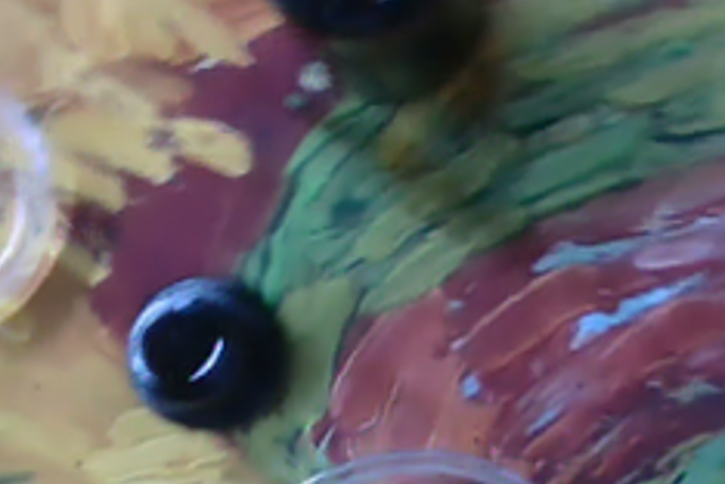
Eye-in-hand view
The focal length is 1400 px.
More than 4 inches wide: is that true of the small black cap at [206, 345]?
No
